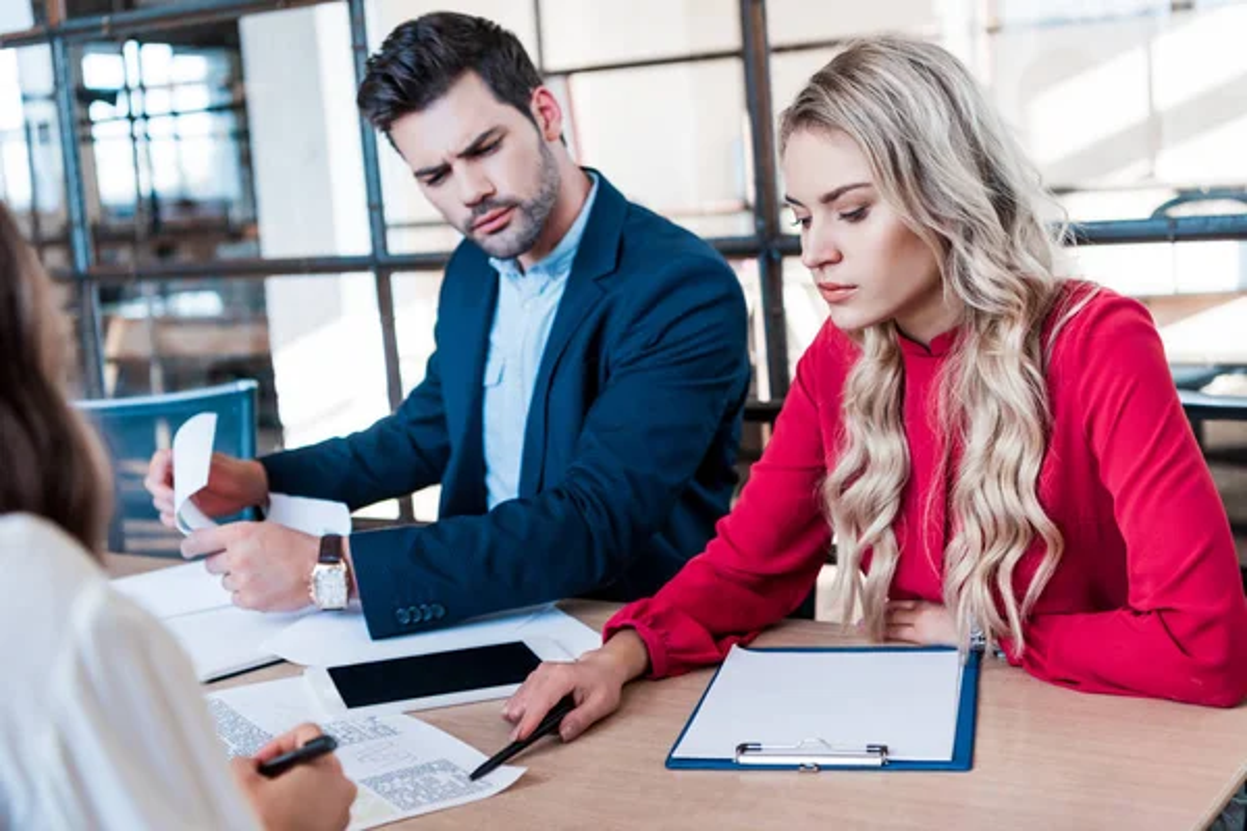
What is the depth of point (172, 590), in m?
2.04
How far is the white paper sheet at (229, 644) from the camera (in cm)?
181.5
